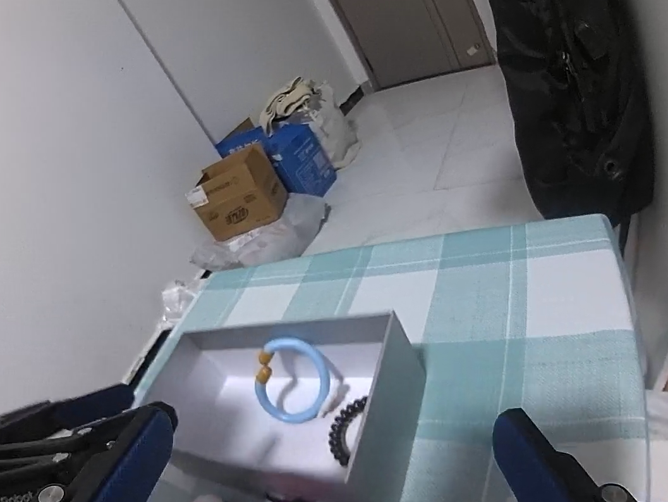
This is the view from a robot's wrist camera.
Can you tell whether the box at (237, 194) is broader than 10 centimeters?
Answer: yes
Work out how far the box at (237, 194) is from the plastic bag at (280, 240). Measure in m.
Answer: about 0.202 meters
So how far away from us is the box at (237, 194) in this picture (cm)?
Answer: about 117.6 centimeters
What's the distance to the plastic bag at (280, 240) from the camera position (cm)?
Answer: about 119.5 centimeters
